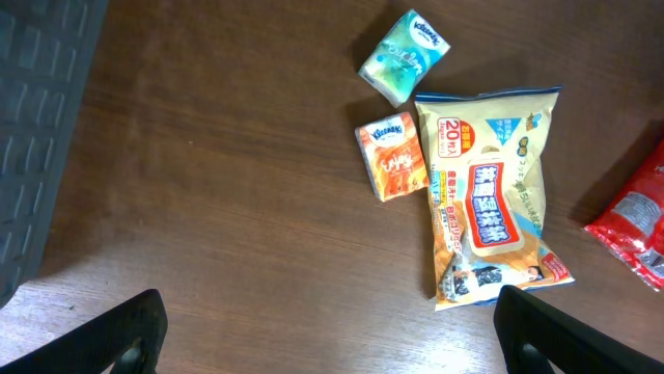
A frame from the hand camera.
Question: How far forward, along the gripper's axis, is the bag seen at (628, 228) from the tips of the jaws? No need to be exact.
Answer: 23 centimetres

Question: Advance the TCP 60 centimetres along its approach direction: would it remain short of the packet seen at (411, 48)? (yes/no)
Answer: No

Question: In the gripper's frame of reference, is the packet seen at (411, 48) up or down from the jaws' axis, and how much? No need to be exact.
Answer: Up 5 centimetres

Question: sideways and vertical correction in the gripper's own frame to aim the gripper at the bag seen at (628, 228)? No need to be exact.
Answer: Right 31 centimetres; down 12 centimetres

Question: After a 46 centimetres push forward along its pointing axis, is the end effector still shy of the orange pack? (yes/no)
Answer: No

